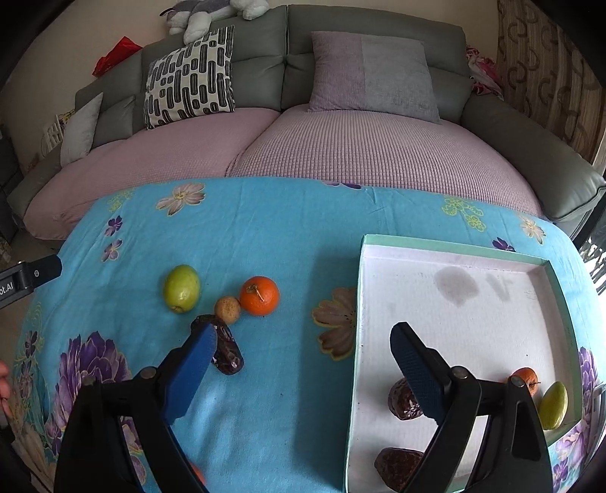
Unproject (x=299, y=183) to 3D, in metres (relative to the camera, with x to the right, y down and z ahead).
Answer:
(-0.004, -0.112, 0.325)

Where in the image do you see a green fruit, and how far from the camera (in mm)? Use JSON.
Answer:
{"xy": [181, 287], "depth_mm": 198}

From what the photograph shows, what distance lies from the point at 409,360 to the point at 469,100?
1034 millimetres

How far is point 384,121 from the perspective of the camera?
48.7cm

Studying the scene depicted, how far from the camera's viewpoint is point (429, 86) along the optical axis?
48.3cm

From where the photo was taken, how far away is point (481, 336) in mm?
169

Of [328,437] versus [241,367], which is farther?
[241,367]

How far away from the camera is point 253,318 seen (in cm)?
20.4

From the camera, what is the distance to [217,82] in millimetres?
584

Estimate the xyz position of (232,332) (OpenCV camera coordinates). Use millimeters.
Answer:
(-62, 64, 195)

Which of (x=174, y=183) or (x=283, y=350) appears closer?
(x=283, y=350)

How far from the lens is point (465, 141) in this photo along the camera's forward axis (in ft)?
1.476

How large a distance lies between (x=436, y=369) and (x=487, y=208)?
359mm

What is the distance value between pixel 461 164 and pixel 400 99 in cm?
30.1

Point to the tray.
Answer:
[455, 243]

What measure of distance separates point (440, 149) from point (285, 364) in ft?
1.650

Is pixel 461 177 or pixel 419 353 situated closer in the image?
pixel 419 353

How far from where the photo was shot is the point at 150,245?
26.4cm

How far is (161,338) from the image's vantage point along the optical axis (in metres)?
0.188
